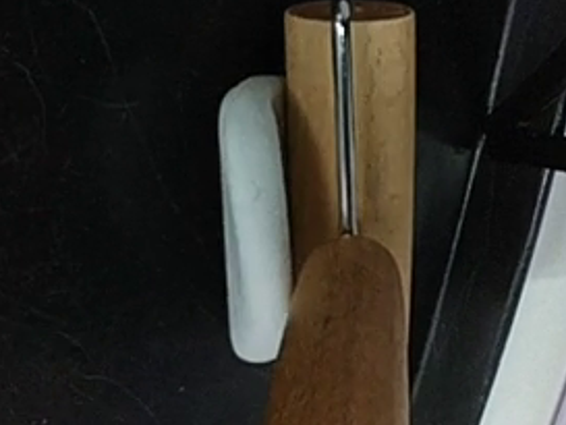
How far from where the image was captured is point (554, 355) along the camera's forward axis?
0.326 metres

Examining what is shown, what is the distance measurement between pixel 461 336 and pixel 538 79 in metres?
0.095

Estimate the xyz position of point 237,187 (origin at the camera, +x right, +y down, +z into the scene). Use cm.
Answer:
(-1.1, -0.6, 16.6)

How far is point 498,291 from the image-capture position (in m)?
0.239

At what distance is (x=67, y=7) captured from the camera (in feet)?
0.484

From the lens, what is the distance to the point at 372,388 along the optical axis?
0.102 meters

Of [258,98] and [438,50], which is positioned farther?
[438,50]

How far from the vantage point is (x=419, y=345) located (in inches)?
10.04

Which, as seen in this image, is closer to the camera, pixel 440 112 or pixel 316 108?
pixel 316 108

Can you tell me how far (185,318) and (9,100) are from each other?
0.077m

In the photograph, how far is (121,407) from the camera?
19.0 centimetres

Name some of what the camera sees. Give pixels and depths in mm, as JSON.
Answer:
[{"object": "wooden roller", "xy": [351, 121], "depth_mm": 147}, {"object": "white dough", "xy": [253, 235], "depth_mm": 168}]

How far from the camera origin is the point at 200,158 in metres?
0.179

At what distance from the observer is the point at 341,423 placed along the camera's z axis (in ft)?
0.310

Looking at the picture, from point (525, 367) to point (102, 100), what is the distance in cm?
23.7

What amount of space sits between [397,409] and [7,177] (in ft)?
0.328

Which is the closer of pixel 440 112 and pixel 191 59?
pixel 191 59

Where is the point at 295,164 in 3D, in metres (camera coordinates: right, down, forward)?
(0.003, -0.011, 0.159)
